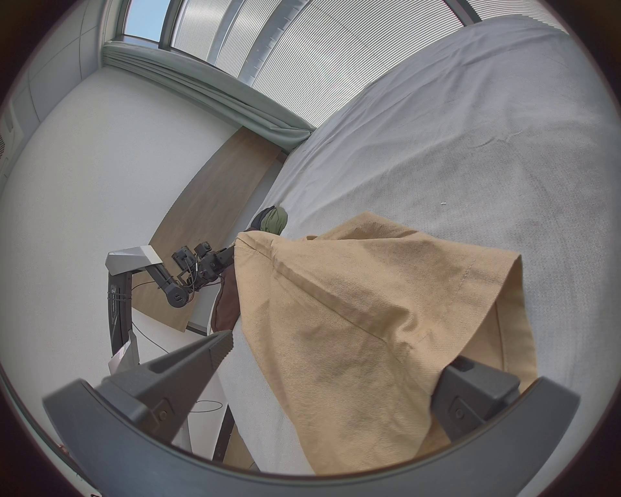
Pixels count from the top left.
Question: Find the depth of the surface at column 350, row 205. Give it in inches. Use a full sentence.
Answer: In camera coordinates, the surface at column 350, row 205 has a depth of 10.2 in.

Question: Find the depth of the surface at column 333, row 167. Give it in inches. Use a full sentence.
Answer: In camera coordinates, the surface at column 333, row 167 has a depth of 15.6 in.

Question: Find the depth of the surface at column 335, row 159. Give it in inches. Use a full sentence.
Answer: In camera coordinates, the surface at column 335, row 159 has a depth of 16.2 in.

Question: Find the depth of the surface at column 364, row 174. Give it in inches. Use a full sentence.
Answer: In camera coordinates, the surface at column 364, row 174 has a depth of 10.5 in.

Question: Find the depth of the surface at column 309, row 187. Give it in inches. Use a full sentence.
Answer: In camera coordinates, the surface at column 309, row 187 has a depth of 18.6 in.

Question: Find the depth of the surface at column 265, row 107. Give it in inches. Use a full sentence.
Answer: In camera coordinates, the surface at column 265, row 107 has a depth of 37.3 in.

